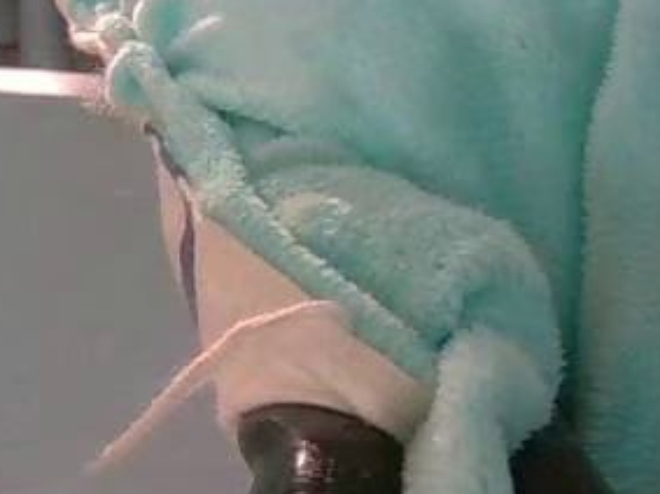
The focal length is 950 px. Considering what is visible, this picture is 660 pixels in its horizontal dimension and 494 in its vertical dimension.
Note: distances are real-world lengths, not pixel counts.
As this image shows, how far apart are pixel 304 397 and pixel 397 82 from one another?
1.69 inches

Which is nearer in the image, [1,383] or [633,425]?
[633,425]

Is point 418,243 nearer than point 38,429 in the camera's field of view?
Yes

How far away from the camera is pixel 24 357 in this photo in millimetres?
386

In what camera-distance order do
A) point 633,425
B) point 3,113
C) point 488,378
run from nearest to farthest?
point 488,378 → point 633,425 → point 3,113

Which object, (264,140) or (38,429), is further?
(38,429)

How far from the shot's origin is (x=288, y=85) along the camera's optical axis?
10.3 cm

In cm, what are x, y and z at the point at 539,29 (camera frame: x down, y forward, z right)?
(-2.5, 11.3, 2.5)

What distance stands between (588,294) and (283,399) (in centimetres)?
3.8

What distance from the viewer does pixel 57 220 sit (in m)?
0.361

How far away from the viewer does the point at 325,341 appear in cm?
7.5

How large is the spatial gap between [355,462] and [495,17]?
65 millimetres

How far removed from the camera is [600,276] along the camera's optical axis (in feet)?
0.325

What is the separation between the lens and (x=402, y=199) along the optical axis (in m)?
0.085

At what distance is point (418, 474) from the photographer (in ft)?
0.211

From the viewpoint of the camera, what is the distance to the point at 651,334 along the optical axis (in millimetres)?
93

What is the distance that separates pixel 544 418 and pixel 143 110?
2.32 inches

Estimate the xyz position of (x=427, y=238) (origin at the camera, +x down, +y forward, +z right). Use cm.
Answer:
(-0.1, 7.9, 0.8)

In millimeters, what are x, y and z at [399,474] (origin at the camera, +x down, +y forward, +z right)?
(16, 66, 5)

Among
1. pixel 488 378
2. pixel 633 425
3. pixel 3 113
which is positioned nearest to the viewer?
pixel 488 378

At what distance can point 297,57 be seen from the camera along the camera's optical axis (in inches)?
4.14
